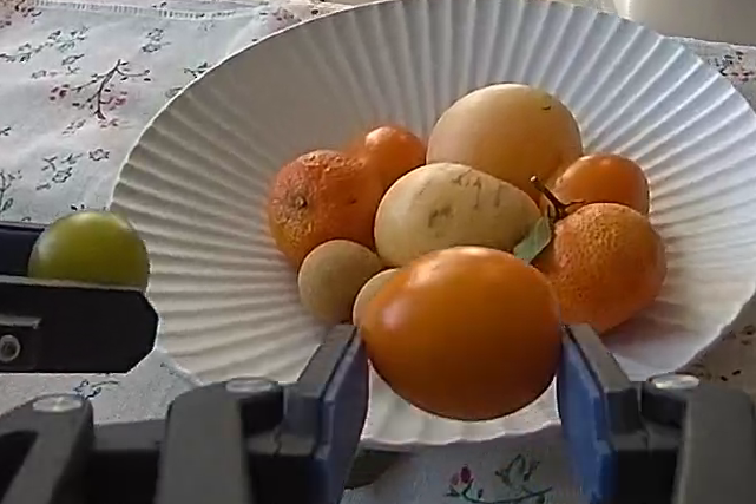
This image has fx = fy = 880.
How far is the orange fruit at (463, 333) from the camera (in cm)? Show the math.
Real size: about 2.9 cm
Edge pixels: (436, 251), (491, 418)
Apparent size = sqrt((491 - 436)^2 + (418 - 251)^2) = 176 px
Depth = focal length * real size / apparent size = 880 * 2.9 / 176 = 14.5 cm
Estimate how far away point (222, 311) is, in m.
0.244
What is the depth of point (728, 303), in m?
0.218
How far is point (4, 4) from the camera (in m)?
0.478
